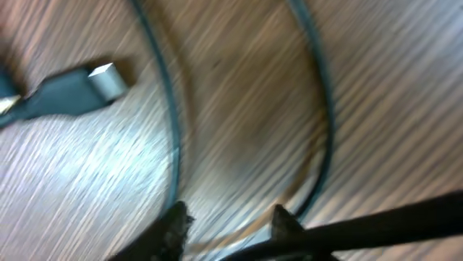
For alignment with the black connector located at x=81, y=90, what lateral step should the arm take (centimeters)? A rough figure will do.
7 centimeters left
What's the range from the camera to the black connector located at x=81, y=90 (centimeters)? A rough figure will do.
11 centimeters
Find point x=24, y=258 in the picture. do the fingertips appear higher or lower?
Higher
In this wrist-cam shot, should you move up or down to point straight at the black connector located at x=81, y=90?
Up
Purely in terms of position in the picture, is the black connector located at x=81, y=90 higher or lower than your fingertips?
Higher
